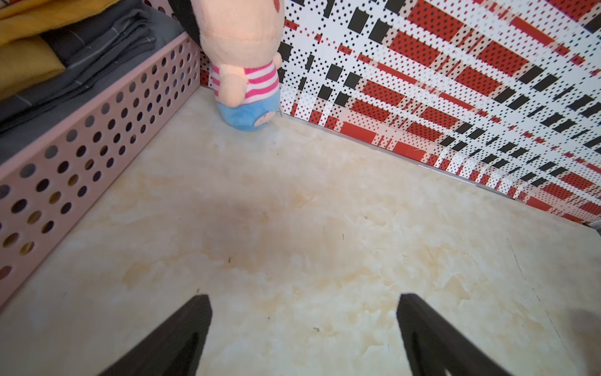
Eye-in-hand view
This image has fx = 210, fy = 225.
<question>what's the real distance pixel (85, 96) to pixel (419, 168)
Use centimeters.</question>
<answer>45.4 cm.</answer>
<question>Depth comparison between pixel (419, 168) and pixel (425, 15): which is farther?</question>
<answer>Pixel (419, 168).</answer>
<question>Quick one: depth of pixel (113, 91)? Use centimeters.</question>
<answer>15.2 cm.</answer>
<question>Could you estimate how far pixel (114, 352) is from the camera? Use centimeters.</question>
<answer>14.2 cm.</answer>
